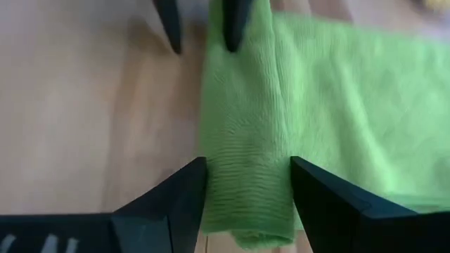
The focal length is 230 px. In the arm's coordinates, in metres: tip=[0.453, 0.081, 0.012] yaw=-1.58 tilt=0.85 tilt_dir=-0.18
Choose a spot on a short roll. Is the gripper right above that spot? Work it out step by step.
Short roll: at (246, 176)
Spot straight below the gripper: (249, 166)
Offset right in the image ≈ -0.003 m
Offset up in the image ≈ -0.006 m
Image right, in the arm's axes = (cos(yaw), sin(yaw)) = (cos(-1.58), sin(-1.58)) = (-0.009, -1.000)
Image up, in the arm's axes = (-sin(yaw), cos(yaw)) = (1.000, -0.009)
Move = offset right × image right + offset up × image up = -0.003 × (-0.009, -1.000) + (-0.006) × (1.000, -0.009) = (-0.006, 0.003) m
Target = tip + move = (0.453, 0.081) + (-0.006, 0.003) = (0.447, 0.084) m
Length of the move = √((-0.006)² + 0.003²) = 0.007 m
Lined up (within 0.02 m)? 0.007 < 0.02, so yes
